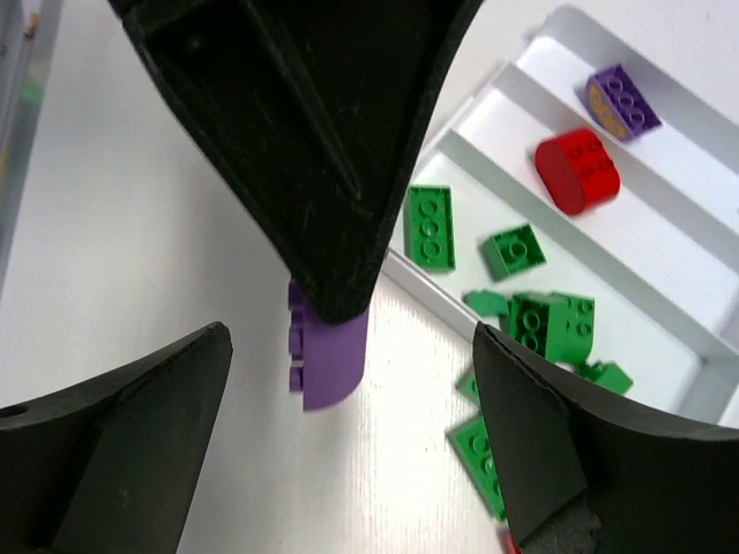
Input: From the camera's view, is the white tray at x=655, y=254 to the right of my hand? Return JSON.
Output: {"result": true}
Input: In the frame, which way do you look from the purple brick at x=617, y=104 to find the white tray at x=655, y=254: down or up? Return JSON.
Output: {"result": "down"}
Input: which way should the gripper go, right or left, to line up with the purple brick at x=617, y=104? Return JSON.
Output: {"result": "right"}
